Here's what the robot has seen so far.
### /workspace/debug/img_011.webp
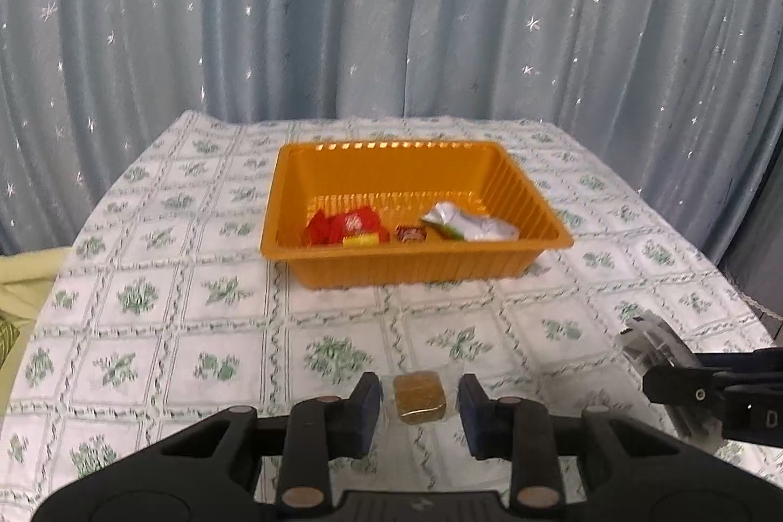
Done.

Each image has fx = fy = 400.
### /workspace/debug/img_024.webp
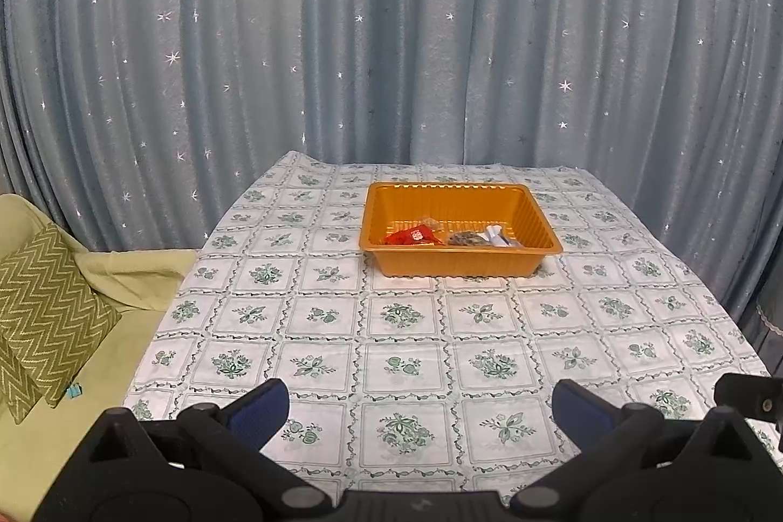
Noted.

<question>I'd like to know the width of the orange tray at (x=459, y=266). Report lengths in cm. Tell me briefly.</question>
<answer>The orange tray at (x=459, y=266): about 27.5 cm.</answer>
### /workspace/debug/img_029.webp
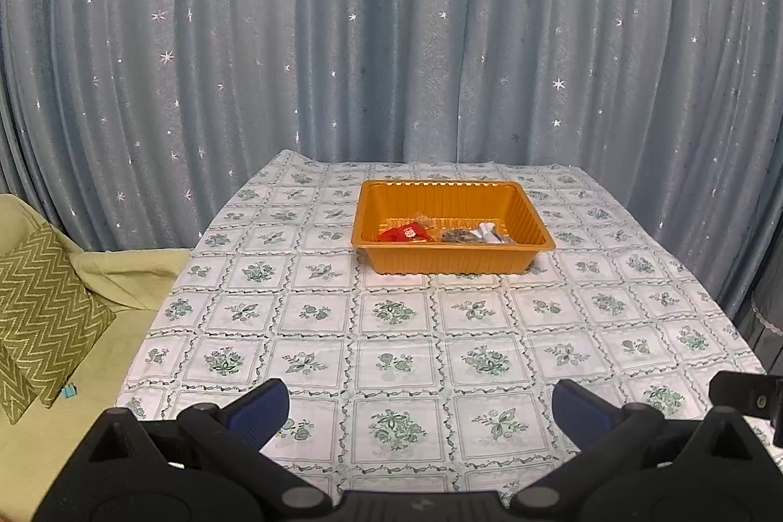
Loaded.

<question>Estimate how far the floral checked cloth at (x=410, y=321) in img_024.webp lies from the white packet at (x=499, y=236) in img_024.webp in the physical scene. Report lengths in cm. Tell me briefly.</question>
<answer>~21.7 cm</answer>
